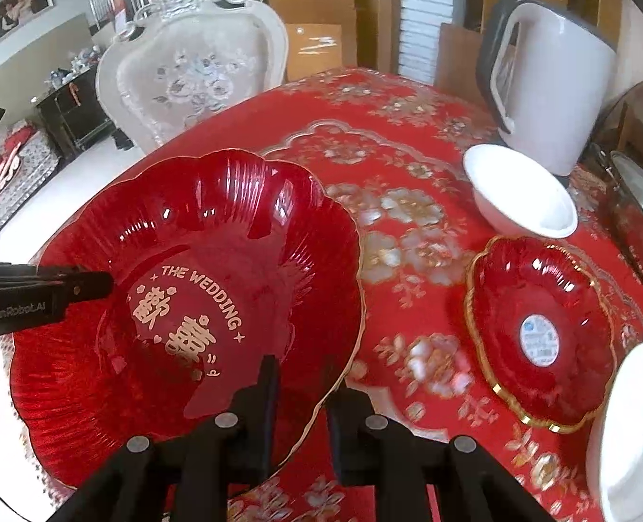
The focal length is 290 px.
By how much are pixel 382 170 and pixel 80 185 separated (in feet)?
8.236

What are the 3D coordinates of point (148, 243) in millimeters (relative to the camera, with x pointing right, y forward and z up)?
(-121, 181, 15)

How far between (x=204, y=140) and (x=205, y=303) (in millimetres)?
300

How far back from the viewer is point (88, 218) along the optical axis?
0.504 feet

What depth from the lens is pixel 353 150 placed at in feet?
1.080

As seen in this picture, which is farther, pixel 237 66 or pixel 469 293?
pixel 237 66

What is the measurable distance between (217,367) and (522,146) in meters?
0.420

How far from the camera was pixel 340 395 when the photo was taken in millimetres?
91

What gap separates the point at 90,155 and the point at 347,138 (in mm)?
2926

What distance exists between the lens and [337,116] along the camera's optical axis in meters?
0.391

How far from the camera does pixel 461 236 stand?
246 millimetres

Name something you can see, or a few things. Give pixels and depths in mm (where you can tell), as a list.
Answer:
- smaller red plate (542, 329): 187 mm
- white electric kettle (551, 76)
- cream upholstered chair (193, 76): 579 mm
- white plate (637, 434)
- white bowl (523, 195): 262 mm

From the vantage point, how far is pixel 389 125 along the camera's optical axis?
0.372 metres

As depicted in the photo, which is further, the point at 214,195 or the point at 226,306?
the point at 214,195

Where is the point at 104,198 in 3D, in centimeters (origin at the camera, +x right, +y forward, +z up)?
(-14.7, 15.8, 4.8)

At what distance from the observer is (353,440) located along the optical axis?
71 mm

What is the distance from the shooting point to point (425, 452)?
6.4 cm

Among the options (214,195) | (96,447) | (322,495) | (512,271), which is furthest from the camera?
(512,271)
